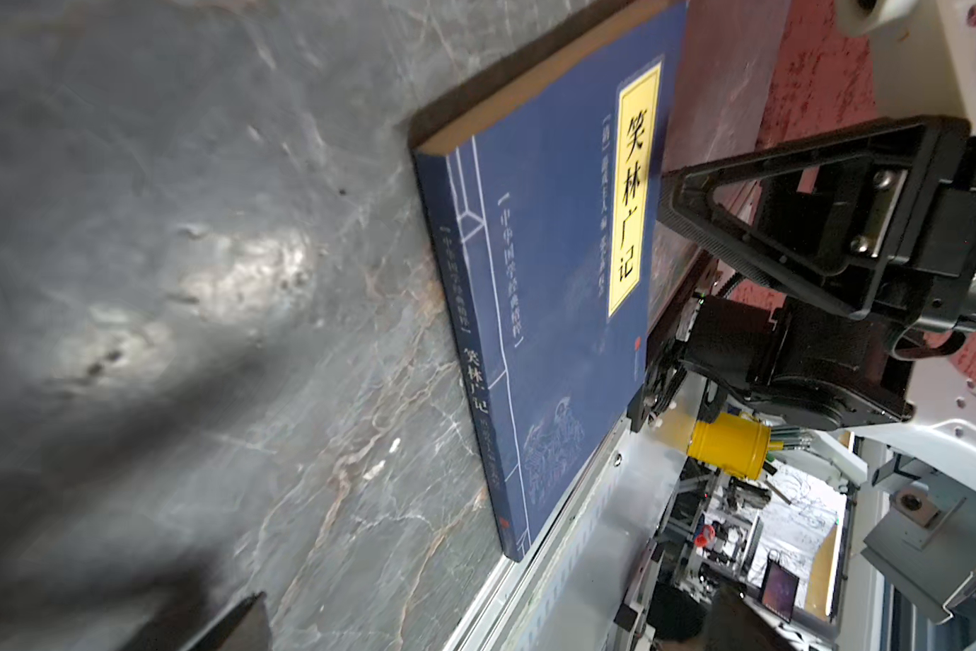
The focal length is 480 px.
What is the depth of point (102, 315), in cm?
6.7
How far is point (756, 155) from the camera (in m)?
0.18
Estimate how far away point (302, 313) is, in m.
0.09
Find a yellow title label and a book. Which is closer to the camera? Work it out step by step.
Yellow title label: at (637, 100), depth: about 16.8 cm
Book: at (538, 174), depth: about 13.2 cm
Compare the depths: 13.2 < 16.8
Answer: book
